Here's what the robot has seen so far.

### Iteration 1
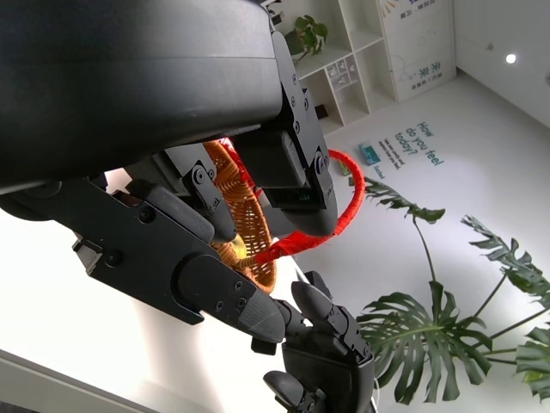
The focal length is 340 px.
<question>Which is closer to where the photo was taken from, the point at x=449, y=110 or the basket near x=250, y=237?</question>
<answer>the basket near x=250, y=237</answer>
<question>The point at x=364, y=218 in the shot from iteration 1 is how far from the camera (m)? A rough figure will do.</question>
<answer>3.3 metres</answer>
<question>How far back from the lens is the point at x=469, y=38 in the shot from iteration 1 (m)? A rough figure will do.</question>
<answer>3.6 metres</answer>

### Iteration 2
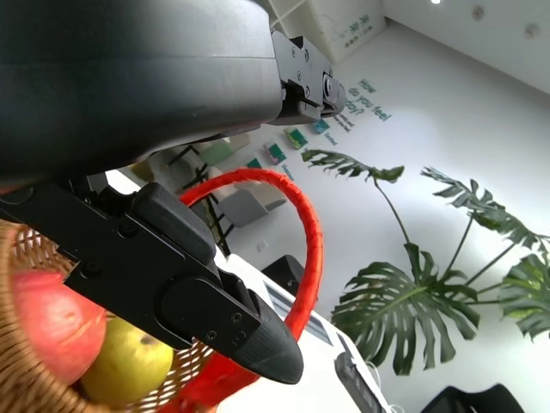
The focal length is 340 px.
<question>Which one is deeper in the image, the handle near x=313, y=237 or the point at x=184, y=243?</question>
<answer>the handle near x=313, y=237</answer>

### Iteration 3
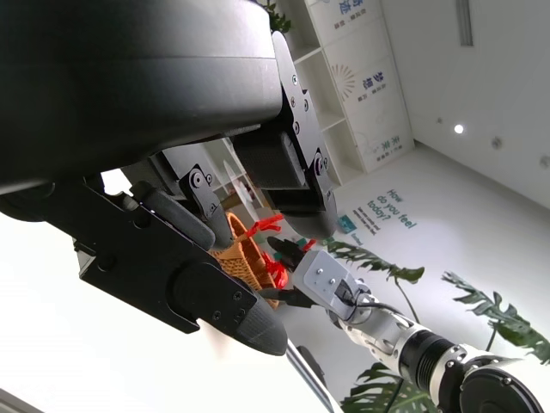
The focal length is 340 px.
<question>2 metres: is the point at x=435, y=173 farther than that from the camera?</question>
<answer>yes</answer>
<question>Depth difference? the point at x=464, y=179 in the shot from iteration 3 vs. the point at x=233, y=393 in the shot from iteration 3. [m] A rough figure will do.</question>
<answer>3.2 metres</answer>
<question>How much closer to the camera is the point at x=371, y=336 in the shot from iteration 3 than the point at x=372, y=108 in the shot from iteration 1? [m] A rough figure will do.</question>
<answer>3.8 metres</answer>
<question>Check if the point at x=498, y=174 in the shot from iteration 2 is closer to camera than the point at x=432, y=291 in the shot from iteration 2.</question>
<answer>no</answer>
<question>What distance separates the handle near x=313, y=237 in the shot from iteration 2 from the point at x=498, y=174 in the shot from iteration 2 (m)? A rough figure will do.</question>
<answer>2.9 metres</answer>
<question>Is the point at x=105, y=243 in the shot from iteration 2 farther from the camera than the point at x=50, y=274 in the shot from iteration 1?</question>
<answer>no</answer>
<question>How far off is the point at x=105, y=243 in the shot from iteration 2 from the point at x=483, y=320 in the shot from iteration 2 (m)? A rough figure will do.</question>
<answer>2.5 metres</answer>
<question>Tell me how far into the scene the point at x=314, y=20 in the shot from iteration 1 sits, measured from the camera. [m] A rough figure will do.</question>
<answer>3.8 metres</answer>
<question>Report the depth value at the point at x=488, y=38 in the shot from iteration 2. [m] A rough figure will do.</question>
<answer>2.8 metres</answer>
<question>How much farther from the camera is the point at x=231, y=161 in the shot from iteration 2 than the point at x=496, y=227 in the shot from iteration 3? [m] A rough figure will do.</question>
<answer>1.0 metres</answer>
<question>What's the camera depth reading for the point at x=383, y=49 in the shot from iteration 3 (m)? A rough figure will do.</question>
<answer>3.9 metres</answer>
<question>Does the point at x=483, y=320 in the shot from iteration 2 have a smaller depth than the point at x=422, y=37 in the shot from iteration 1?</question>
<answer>yes</answer>
